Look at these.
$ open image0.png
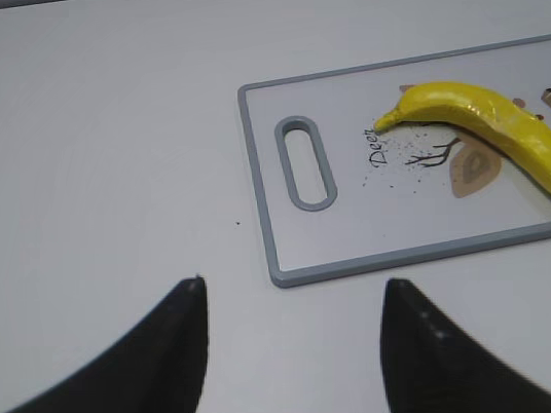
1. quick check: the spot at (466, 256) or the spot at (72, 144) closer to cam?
the spot at (466, 256)
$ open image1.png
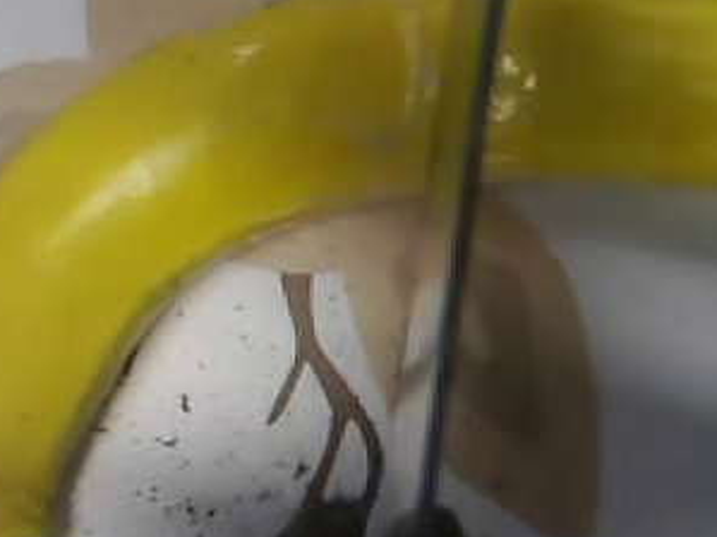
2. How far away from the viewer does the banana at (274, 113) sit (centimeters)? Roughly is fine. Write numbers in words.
seventeen centimetres
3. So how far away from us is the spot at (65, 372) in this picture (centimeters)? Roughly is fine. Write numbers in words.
eighteen centimetres
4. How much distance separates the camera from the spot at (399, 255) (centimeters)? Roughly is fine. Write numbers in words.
twenty centimetres
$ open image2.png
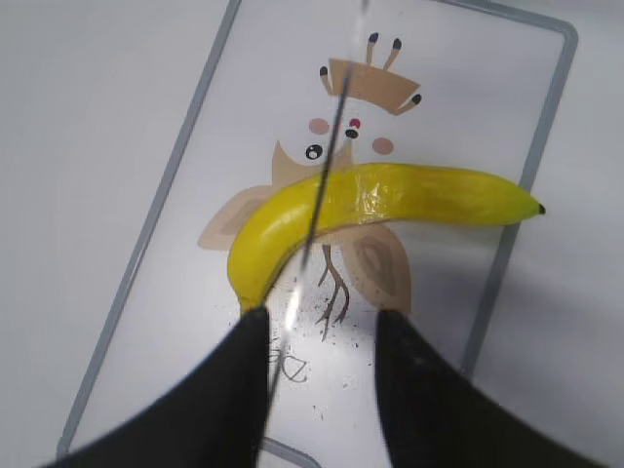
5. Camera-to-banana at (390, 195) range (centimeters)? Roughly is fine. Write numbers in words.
twenty-seven centimetres
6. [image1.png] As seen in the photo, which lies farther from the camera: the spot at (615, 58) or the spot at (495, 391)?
the spot at (495, 391)
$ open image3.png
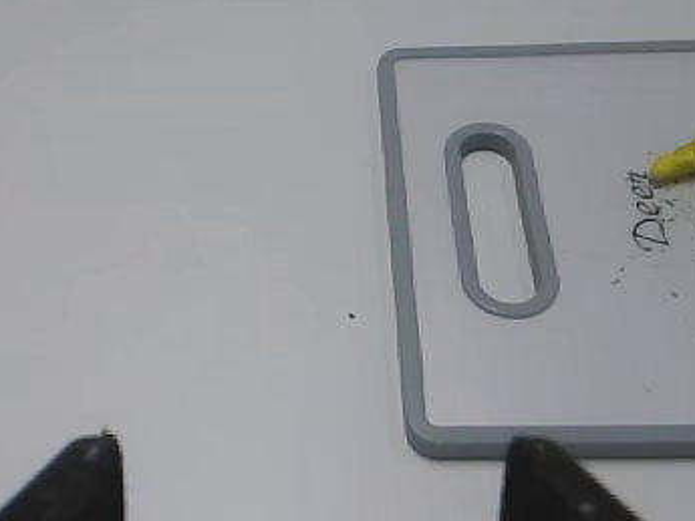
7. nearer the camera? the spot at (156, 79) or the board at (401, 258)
the board at (401, 258)
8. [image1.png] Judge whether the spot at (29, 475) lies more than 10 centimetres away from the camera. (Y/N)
Y
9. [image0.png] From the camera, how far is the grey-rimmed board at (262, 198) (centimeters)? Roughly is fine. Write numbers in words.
forty-two centimetres
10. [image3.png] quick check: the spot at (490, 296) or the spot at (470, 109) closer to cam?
the spot at (490, 296)
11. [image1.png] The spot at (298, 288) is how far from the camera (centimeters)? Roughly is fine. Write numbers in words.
twenty centimetres
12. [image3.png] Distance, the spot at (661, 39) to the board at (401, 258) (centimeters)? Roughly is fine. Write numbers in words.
twenty centimetres
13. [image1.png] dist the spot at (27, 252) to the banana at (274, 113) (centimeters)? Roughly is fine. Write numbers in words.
four centimetres
